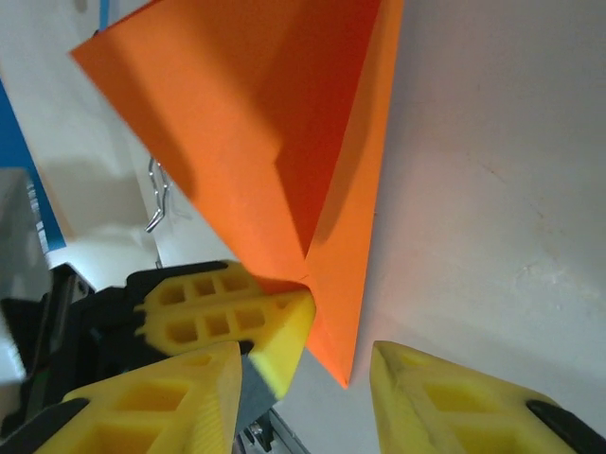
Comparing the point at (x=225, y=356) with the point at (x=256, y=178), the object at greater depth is the point at (x=256, y=178).
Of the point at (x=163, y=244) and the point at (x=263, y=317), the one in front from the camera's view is the point at (x=263, y=317).
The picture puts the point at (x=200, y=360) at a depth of 8.0 centimeters.
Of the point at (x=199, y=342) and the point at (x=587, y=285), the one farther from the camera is the point at (x=199, y=342).
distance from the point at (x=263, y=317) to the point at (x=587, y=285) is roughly 9.8 centimeters
